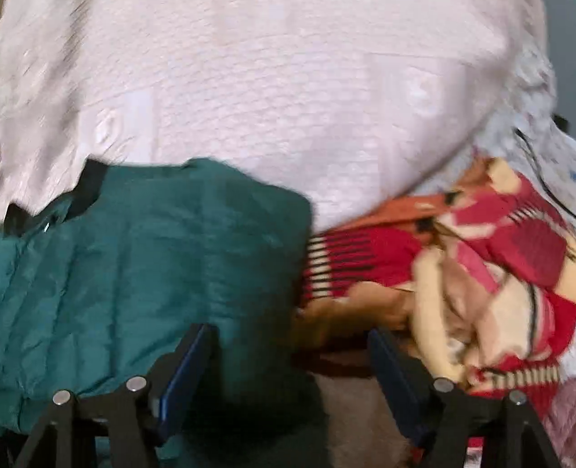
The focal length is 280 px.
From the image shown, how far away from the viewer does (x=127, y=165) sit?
24.2 cm

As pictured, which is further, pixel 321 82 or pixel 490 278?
pixel 321 82

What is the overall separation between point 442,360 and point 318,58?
300mm

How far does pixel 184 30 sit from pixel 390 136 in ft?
0.880

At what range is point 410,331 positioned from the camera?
19.2cm

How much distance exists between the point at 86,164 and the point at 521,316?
0.416 meters

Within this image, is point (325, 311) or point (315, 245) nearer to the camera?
point (325, 311)

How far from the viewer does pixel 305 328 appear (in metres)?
0.212

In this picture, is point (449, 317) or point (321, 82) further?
point (321, 82)

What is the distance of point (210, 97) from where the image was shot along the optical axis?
0.268m

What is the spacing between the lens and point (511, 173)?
23.5 centimetres

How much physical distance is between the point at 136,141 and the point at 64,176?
11.1cm

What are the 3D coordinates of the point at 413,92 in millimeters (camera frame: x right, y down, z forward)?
(131, -151, 243)

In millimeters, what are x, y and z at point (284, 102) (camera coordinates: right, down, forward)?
(-4, -135, 263)

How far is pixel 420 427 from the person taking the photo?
56mm

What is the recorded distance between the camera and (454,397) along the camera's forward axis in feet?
0.202

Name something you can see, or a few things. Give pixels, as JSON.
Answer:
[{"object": "jacket", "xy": [140, 272]}]

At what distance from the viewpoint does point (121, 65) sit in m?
0.251
